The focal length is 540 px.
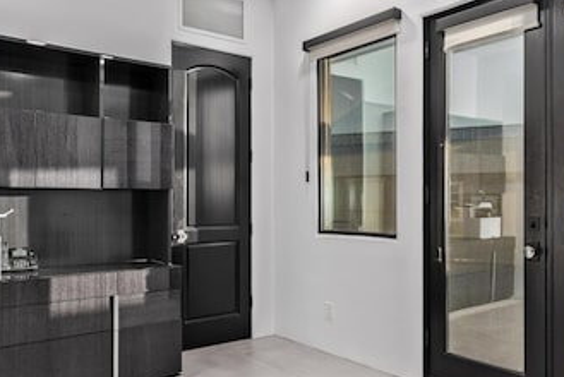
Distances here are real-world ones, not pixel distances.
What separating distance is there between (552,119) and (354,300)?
1906 mm

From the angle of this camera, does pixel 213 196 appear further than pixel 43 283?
Yes

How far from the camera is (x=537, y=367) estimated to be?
3.10 metres

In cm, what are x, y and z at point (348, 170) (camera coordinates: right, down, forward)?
(52, -14, 438)

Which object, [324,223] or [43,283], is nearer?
[43,283]

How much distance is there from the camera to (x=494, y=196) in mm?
3384

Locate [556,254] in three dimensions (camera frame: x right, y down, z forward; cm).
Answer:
(149, 36, 304)

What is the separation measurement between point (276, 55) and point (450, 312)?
2705 mm

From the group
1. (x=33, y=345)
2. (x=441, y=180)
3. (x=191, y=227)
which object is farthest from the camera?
(x=191, y=227)

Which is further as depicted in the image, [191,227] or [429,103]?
[191,227]

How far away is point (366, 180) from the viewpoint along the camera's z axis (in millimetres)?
4224

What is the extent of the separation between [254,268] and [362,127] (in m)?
1.57

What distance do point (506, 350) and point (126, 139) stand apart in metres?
2.70

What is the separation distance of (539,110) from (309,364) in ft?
7.69

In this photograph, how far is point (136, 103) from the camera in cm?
404

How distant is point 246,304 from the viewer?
15.7 ft

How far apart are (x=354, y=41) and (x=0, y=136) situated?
2555 mm

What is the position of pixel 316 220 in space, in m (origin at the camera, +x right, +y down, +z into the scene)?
(0.28, 0.27, 4.53)

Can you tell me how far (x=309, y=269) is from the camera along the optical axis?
460 cm

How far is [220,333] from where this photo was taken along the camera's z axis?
4613mm

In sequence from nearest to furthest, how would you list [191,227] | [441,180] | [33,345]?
[33,345]
[441,180]
[191,227]

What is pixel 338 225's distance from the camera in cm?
441

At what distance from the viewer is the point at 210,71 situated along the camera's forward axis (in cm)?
463
